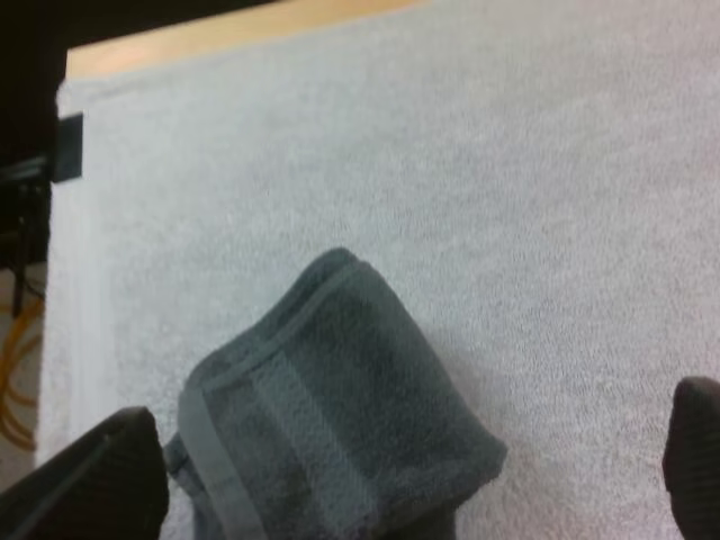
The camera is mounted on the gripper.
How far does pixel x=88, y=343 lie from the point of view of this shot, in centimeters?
47.5cm
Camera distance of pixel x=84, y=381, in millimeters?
461mm
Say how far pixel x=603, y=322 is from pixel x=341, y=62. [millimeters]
313mm
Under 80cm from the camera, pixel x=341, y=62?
yes
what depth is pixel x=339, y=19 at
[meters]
0.616m
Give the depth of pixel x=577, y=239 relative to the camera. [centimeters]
47.1cm
